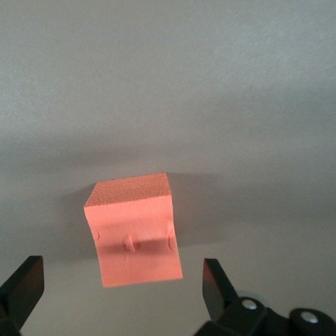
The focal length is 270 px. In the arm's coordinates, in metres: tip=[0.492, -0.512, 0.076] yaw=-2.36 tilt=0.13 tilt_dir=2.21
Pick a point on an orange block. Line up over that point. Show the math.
Orange block: pixel (135, 231)
Spot straight below the gripper: (125, 260)
Offset right in the picture ~ 0.007 m
Offset up in the picture ~ 0.020 m
Picture right, in the arm's axes = (cos(yaw), sin(yaw)) = (cos(-2.36), sin(-2.36)) = (-0.710, -0.704)
Picture up, in the arm's axes = (-sin(yaw), cos(yaw)) = (0.704, -0.710)
Move = offset right * picture right + offset up * picture up = 0.007 * (-0.710, -0.704) + 0.020 * (0.704, -0.710) = (0.009, -0.019) m
Goal = tip + move = (0.492, -0.512) + (0.009, -0.019) = (0.501, -0.531) m
Length of the move = sqrt(0.009**2 + (-0.019)**2) = 0.021 m
Lined up to begin with (within 0.02 m)? 0.021 >= 0.02, so no
